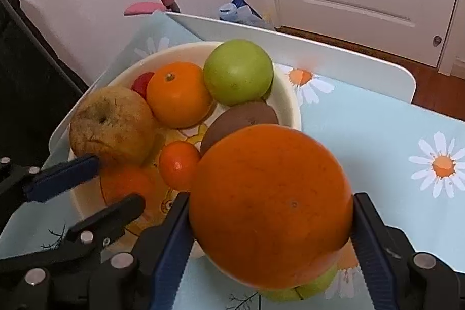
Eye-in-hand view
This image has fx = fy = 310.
> To place the small red fruit at pixel (141,82) at the green apple at pixel (237,73), which direction across the image would it travel, left or right?
Right.
> Is the measured width of the green apple at pixel (237,73) below 13 centimetres? Reply YES or NO.
YES.
